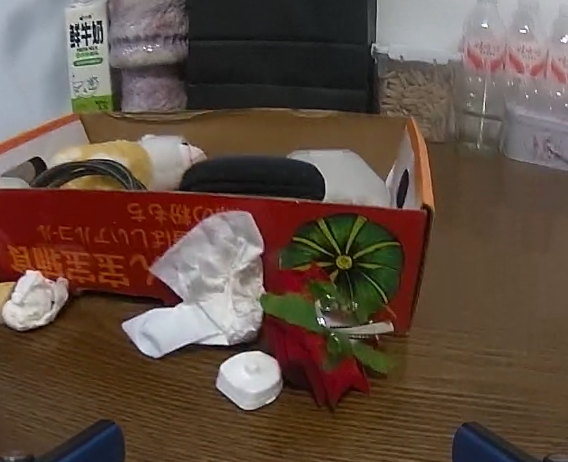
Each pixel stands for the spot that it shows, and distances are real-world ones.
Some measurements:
What's the spatial distance between pixel 413,165 and pixel 107,314?
The distance is about 21.3 cm.
What distance separates pixel 413,165 from the camera?
It's roughly 32.7 cm from the lens.
Give the range difference of pixel 543,173 relative to pixel 532,376.
Pixel 543,173 sits 33.2 cm further back.
Is pixel 107,314 nearer the camera than pixel 24,122 is? True or false?
True.
How far into the scene is pixel 215,195, counting from the camera?
Roughly 23.8 cm from the viewpoint.
Measure pixel 24,122 to pixel 543,173, straight line.
Approximately 94.1 cm.
Pixel 532,376 from pixel 215,195, distance?
Roughly 18.0 cm.
